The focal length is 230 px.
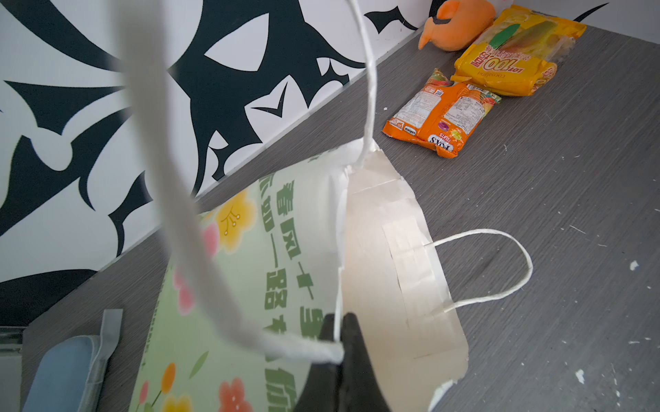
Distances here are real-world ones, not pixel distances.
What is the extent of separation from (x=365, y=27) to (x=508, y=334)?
0.54 meters

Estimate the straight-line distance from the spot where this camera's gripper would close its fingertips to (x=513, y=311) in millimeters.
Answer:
273

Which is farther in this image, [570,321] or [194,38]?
[194,38]

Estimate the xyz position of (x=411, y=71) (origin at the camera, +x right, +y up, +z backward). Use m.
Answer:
(0.154, 0.245, -0.480)

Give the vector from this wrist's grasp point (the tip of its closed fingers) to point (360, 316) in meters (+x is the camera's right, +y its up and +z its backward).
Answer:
(0.014, -0.016, -0.044)

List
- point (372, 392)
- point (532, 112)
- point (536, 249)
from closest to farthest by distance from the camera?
point (372, 392), point (536, 249), point (532, 112)

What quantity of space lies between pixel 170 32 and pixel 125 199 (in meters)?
0.27

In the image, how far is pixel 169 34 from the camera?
1.017 feet

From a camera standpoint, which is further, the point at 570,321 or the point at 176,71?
the point at 176,71

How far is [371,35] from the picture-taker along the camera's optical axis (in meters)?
0.50

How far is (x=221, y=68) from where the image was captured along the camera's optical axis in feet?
1.21

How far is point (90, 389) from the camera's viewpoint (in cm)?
29.3

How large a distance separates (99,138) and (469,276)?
0.53m

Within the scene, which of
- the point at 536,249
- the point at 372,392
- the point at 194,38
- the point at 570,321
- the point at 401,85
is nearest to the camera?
the point at 372,392

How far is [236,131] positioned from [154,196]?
184 mm

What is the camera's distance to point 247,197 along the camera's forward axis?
0.16 meters

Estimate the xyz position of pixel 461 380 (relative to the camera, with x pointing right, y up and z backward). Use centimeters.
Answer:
(13.1, -18.2, -24.5)

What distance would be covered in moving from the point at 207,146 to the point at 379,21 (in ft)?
1.41

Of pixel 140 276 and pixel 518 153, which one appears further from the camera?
pixel 140 276

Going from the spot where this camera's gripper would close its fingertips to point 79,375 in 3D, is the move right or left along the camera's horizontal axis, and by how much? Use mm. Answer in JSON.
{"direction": "left", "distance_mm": 328}

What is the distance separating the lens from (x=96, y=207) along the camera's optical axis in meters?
0.37

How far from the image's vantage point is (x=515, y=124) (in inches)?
14.73

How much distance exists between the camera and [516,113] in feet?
1.26

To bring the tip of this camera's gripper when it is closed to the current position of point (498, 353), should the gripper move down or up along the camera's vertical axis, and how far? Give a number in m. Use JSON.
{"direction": "down", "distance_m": 0.108}

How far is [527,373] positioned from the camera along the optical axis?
23.8cm

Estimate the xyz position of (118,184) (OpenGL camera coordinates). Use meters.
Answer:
(-0.358, 0.019, -0.374)

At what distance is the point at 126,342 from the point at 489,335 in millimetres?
488
